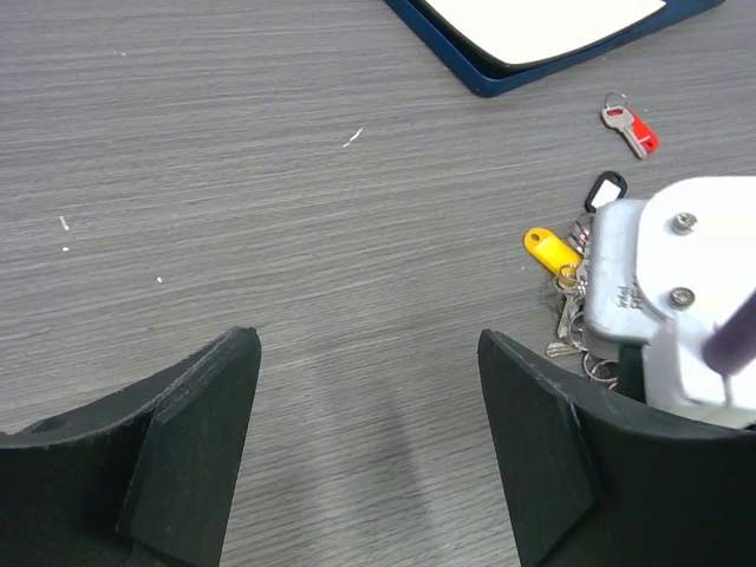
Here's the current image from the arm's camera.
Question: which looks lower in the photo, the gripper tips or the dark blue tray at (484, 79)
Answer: The gripper tips.

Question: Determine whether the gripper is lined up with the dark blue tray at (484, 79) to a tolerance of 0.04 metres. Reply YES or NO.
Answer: NO.

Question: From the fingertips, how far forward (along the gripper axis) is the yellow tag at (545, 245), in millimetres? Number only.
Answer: 131

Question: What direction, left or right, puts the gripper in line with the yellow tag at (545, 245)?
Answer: right

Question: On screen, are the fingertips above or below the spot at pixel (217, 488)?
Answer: Above.

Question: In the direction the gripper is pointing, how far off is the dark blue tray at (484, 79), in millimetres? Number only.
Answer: 260

